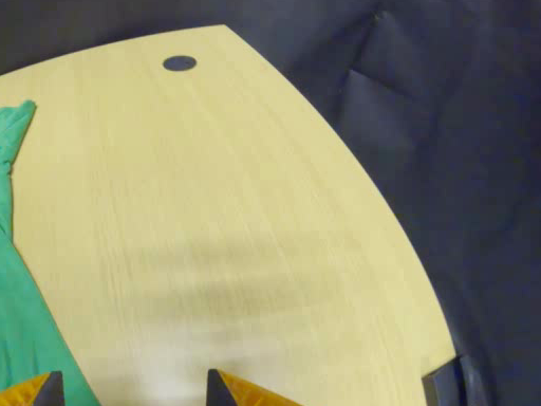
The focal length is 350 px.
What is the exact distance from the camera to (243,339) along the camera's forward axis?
24.9 centimetres

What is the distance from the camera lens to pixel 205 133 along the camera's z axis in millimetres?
391

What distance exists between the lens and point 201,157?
365 mm

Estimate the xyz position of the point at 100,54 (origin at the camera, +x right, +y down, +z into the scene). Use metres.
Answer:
(-0.275, -0.318, 0.510)

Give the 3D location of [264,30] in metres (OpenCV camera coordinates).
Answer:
(0.027, -0.404, 0.638)

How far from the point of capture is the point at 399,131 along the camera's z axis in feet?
2.579

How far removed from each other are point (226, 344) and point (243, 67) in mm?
449

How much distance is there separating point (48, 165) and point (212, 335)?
28.7 cm

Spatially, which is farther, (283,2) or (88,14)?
(283,2)

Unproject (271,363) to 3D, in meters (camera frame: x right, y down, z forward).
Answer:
(0.011, 0.138, 0.241)

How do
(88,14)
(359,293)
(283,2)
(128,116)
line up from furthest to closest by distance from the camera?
(283,2)
(88,14)
(128,116)
(359,293)

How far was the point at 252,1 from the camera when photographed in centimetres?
57.2

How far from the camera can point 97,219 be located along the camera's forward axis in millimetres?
294

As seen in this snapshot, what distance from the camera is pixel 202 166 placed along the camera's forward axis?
0.356m

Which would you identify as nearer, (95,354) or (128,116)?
(95,354)

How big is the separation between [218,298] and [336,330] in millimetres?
107

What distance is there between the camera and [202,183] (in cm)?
34.1

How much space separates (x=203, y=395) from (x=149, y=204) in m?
0.206

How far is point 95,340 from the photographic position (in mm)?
222

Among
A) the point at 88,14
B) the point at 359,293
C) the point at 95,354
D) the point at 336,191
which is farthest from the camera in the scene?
the point at 88,14

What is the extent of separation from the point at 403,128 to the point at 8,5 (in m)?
0.855

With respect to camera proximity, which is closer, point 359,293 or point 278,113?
point 359,293

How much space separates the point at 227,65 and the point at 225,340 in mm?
453
